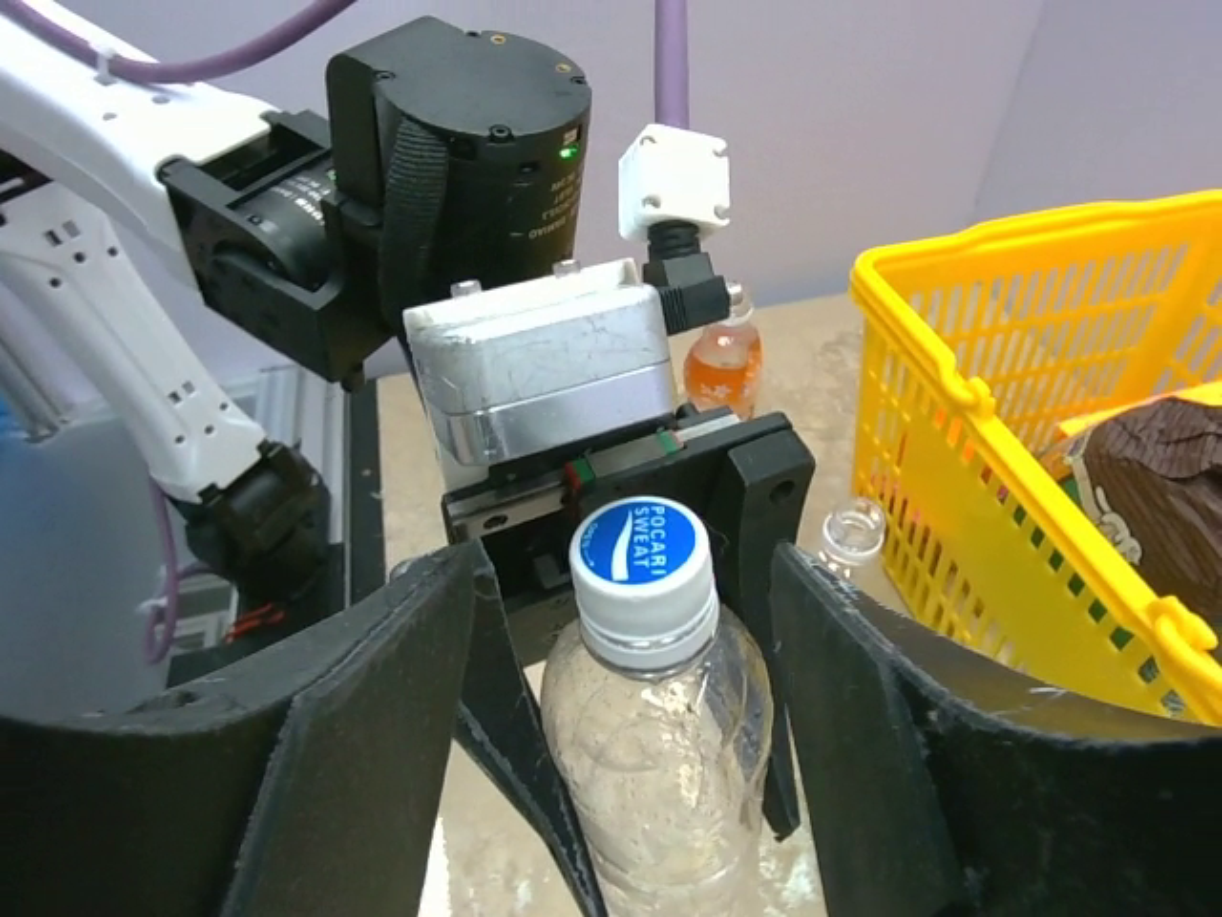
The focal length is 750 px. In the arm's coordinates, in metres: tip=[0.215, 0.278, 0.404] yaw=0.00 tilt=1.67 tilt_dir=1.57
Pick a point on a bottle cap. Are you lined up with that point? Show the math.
Bottle cap: pixel (644, 551)
Where the gripper would land, going straight down: (619, 565)
Error right in the picture ~ 0.005 m
Error up in the picture ~ 0.003 m
Picture right, in the arm's axes = (cos(yaw), sin(yaw)) = (cos(0.00), sin(0.00)) = (1.000, 0.000)
Picture up, in the arm's axes = (-sin(yaw), cos(yaw)) = (0.000, 1.000)
Move = error right * picture right + error up * picture up = 0.005 * (1.000, 0.000) + 0.003 * (0.000, 1.000) = (0.005, 0.003) m
Target = tip + move = (0.215, 0.278) + (0.005, 0.003) = (0.220, 0.281) m
Length of the move = sqrt(0.005**2 + 0.003**2) = 0.006 m
Lined up (within 0.02 m)? 0.006 < 0.02, so yes
